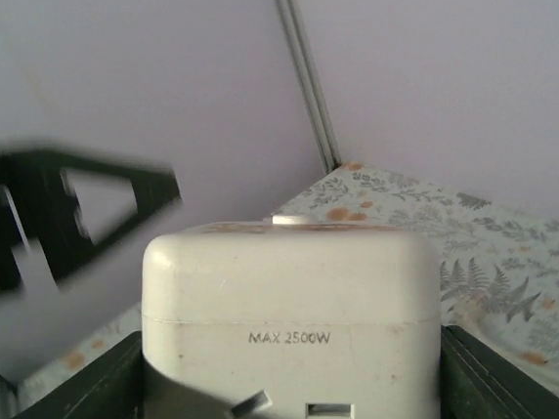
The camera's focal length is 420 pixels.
Relative to the camera, the spot at 101,358 sits at a depth of 0.078 m.
Between the spot at 140,366 and the spot at 420,75, the one more in the foreground is the spot at 140,366.
From the lens, the spot at 279,145 is about 0.848 m away.
The camera's distance to the spot at 295,187 is greater than its distance to the spot at 350,287 by 0.830 m.
From the spot at 140,366 to the spot at 101,358 it is 0.009 m.
Relative to the camera, the spot at 268,314 sits at a depth of 0.072 m.
